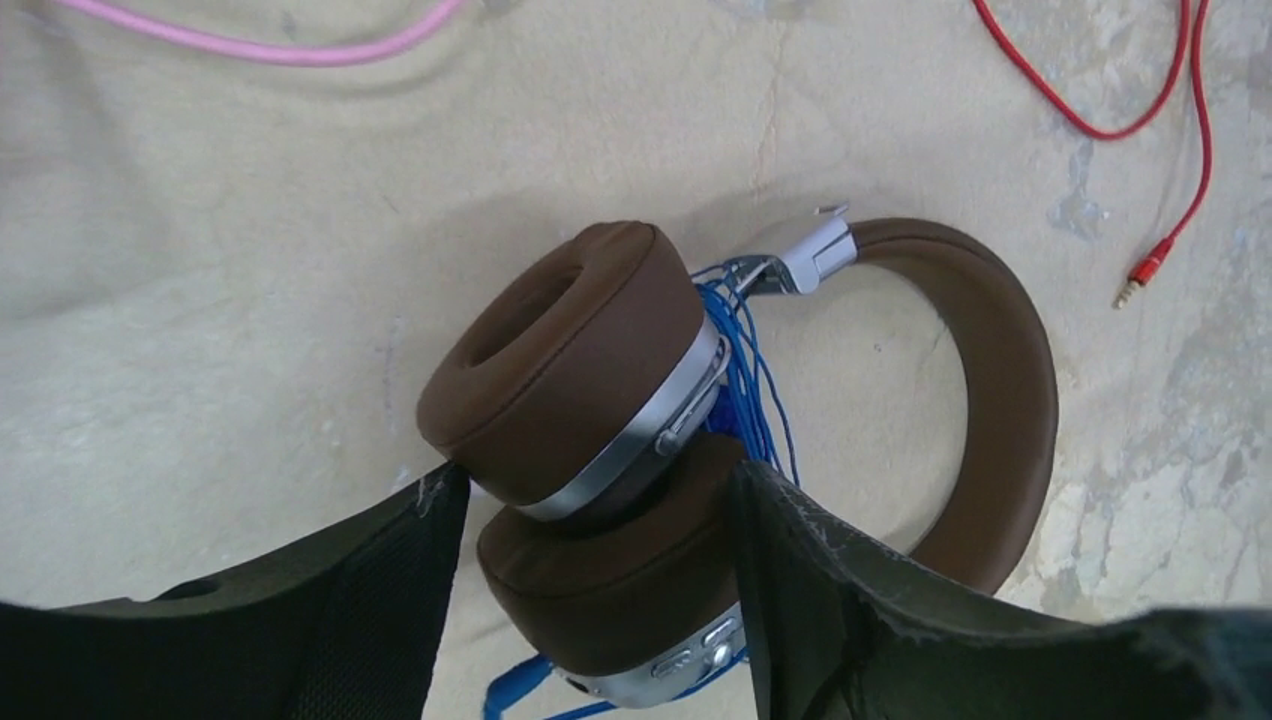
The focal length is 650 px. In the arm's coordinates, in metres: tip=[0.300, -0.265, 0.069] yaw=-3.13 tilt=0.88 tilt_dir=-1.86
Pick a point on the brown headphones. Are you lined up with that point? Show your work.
Brown headphones: at (572, 389)
Spot straight below the gripper: (611, 475)
Offset right in the image: about -0.013 m
Offset up in the image: about 0.020 m
Image right, in the arm's axes = (cos(yaw), sin(yaw)) = (cos(-3.13), sin(-3.13)) = (-1.000, -0.012)
Image up, in the arm's axes = (-sin(yaw), cos(yaw)) = (0.012, -1.000)
Move = offset right * image right + offset up * image up = -0.013 * (-1.000, -0.012) + 0.020 * (0.012, -1.000) = (0.013, -0.020) m
Goal = tip + move = (0.300, -0.265) + (0.013, -0.020) = (0.313, -0.285) m
Distance to move = sqrt(0.013^2 + (-0.020)^2) = 0.024 m
Lined up (within 0.02 m)? 0.024 >= 0.02, so no
